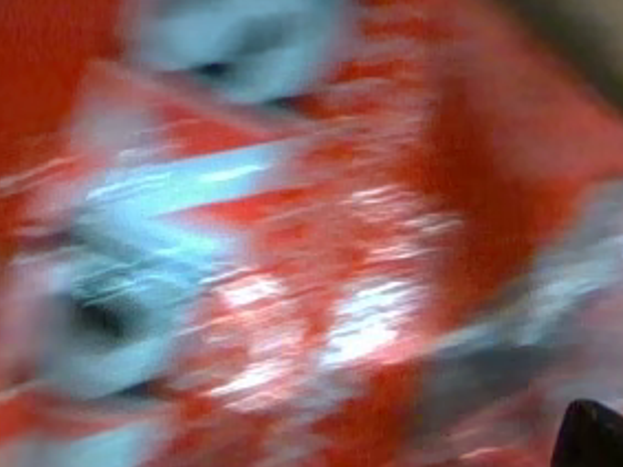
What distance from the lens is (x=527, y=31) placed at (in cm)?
12.8

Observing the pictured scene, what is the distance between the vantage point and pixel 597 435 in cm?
9.3

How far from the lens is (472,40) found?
0.117 meters

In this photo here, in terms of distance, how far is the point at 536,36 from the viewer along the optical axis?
0.130 m

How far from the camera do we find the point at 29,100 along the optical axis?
8.1cm

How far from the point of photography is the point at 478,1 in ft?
0.383
